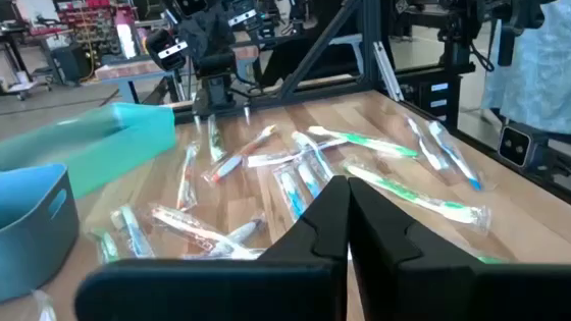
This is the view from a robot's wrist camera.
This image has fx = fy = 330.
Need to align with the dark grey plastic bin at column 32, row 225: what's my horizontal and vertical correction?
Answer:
left 27 centimeters / down 12 centimeters
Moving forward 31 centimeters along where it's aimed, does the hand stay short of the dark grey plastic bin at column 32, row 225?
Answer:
no
